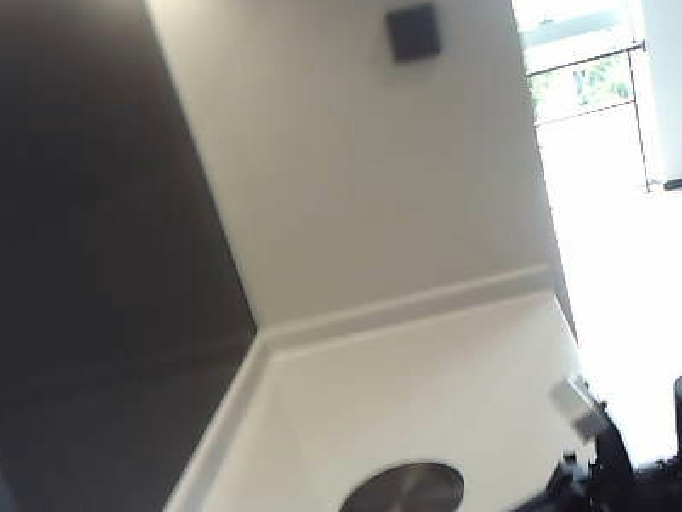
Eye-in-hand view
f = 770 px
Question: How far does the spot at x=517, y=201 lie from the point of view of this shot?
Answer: Its depth is about 55.6 inches.

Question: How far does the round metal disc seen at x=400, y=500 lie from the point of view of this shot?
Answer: Its depth is about 38.2 inches.

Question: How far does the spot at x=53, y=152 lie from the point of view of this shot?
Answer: Its depth is about 38.6 inches.

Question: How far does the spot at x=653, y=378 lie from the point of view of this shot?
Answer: Its depth is about 93.4 inches.

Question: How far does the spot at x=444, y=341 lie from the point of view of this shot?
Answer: Its depth is about 54.3 inches.

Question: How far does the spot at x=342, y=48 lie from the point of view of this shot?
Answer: Its depth is about 53.8 inches.

